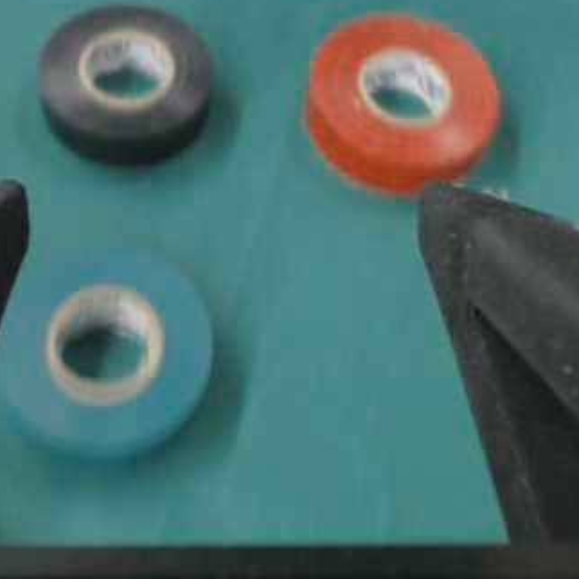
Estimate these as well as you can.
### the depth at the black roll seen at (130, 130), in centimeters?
42.2

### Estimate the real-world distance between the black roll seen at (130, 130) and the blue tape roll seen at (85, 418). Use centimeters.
11.1

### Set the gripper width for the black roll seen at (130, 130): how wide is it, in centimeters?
6.3

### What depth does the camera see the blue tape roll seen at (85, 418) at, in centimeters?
35.7

